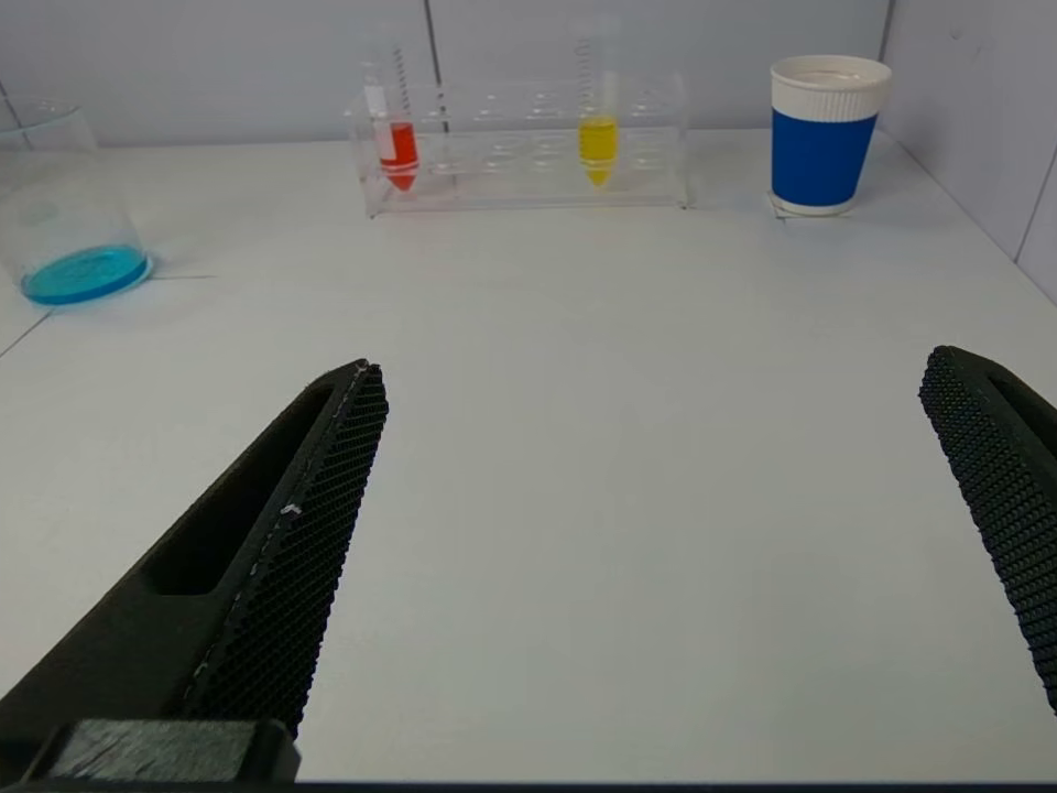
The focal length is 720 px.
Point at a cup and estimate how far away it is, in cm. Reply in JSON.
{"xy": [826, 86], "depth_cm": 44.0}
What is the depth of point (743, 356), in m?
0.373
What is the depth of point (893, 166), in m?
0.575
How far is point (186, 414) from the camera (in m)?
0.348
